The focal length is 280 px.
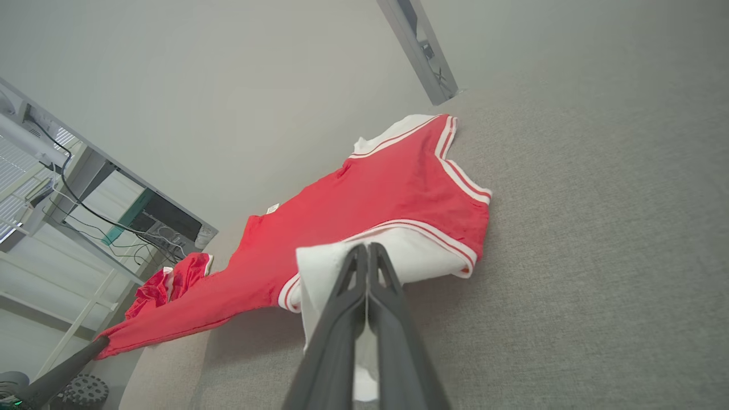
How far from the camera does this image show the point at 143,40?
662mm

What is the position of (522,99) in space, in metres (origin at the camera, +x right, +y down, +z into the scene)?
(0.181, -0.147, 0.316)

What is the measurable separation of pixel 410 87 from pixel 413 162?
1.552 ft

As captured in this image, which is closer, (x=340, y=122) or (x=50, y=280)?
(x=340, y=122)

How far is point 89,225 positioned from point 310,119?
1.558m

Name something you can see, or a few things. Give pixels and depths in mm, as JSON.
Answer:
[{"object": "garment", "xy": [393, 200], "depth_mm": 267}]

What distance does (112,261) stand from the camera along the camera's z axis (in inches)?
64.03

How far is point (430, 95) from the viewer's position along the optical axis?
0.704 metres

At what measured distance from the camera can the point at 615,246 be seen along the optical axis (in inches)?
6.95

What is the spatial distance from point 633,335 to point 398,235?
14.0 centimetres

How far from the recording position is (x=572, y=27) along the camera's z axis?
55.7 cm

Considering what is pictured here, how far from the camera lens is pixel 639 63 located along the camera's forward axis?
250mm

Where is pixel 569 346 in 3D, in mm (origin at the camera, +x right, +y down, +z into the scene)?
(121, 70, 163)

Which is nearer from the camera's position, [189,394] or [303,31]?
[189,394]

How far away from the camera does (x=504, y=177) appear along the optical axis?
0.257m

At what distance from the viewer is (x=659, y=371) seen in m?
0.134

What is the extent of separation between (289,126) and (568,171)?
2.392 feet

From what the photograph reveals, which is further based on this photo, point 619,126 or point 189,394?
point 189,394
